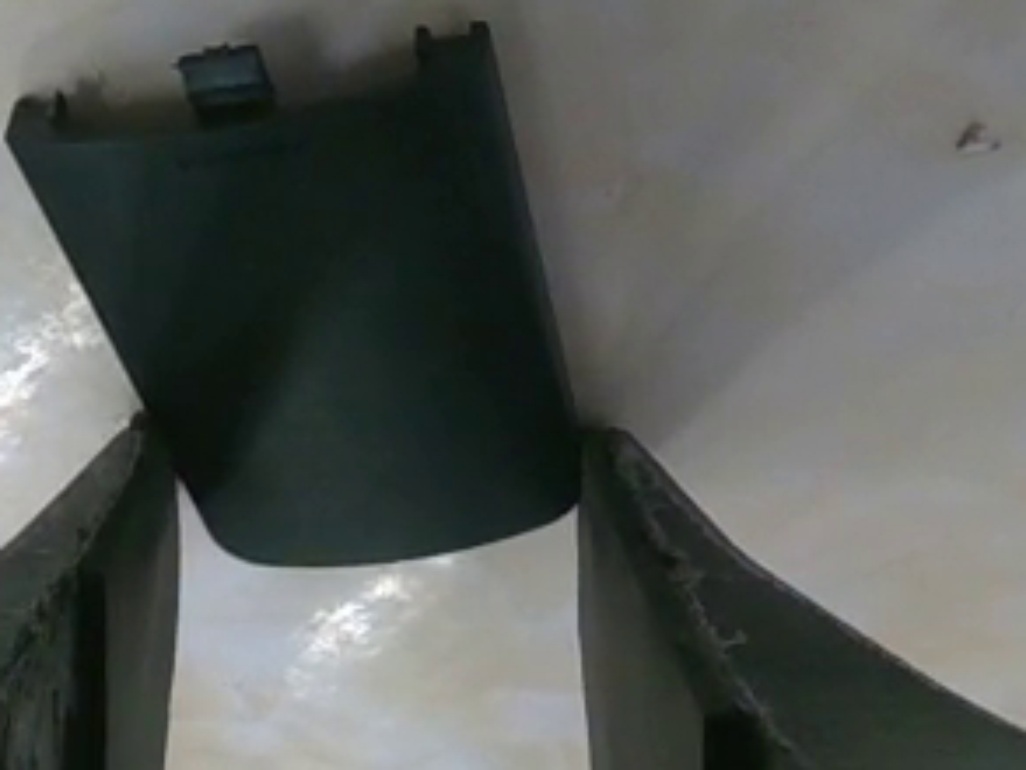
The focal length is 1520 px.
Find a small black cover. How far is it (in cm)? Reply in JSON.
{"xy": [295, 239], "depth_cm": 12.4}
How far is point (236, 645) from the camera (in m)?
0.17
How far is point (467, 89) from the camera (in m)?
0.12
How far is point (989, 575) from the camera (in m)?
0.16
